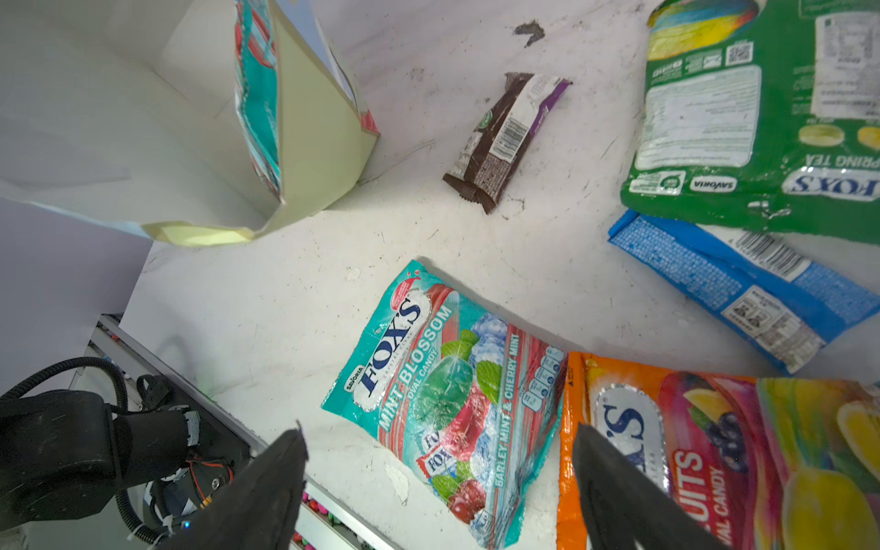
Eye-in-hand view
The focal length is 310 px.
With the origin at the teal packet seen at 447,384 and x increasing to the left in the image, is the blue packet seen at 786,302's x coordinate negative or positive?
negative

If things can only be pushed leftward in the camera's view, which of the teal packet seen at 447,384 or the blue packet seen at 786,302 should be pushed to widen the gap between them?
the teal packet

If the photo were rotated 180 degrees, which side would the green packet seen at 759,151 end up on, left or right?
left

